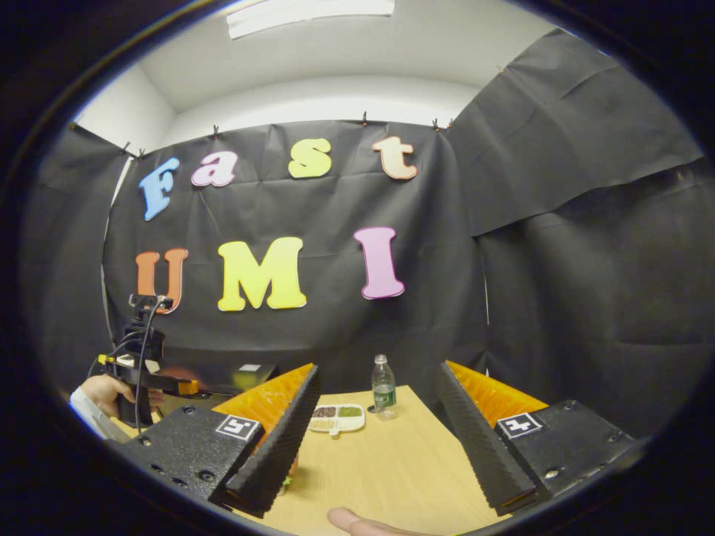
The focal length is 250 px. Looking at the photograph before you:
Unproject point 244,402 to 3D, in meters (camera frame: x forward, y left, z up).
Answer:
(0.090, 0.057, -0.074)

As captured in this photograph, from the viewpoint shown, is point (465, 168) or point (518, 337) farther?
point (465, 168)

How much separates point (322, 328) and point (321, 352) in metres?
0.104

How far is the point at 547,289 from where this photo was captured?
1.774 ft

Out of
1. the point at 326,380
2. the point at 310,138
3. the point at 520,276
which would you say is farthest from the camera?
the point at 310,138

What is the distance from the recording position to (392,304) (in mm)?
895

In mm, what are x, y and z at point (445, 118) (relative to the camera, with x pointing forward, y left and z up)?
(1105, -508, 1031)

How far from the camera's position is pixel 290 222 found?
92.4cm

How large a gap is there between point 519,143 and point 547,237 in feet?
1.257

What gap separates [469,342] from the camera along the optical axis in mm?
873

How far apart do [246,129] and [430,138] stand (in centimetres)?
96.7

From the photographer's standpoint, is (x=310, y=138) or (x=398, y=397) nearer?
(x=398, y=397)

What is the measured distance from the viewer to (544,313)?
55.5cm

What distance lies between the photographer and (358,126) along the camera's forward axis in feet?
3.461

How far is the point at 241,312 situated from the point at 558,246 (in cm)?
109.0

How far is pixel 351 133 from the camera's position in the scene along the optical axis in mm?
1040

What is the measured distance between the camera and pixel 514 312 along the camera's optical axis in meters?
0.704
